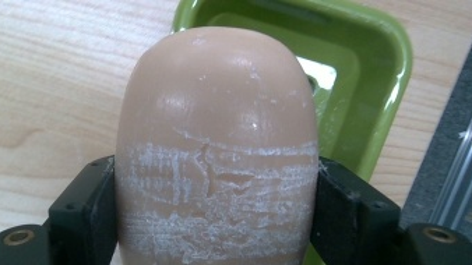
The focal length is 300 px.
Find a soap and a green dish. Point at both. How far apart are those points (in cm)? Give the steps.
Soap: pixel (215, 182), depth ≈ 6.6 cm
Green dish: pixel (344, 89), depth ≈ 14.2 cm
Gap in the image plane ≈ 7.7 cm
Depth gap = 14.2 − 6.6 = 7.6 cm
Total distance = √(gap in the image plane² + depth gap²) = √(7.7² + 7.6²) = 10.8 cm
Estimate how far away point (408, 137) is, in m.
0.159
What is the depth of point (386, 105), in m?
0.122
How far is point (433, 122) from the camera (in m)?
0.158
